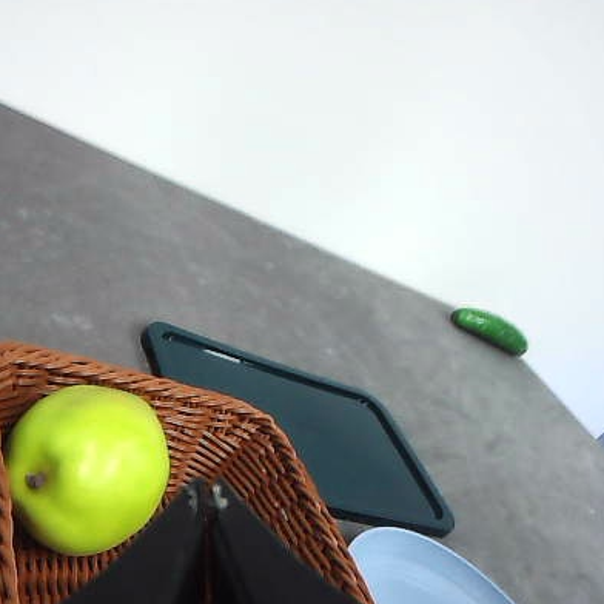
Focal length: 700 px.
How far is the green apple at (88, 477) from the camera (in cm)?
29.6
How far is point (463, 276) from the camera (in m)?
1.072
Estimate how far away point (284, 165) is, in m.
0.860
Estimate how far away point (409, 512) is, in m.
0.559
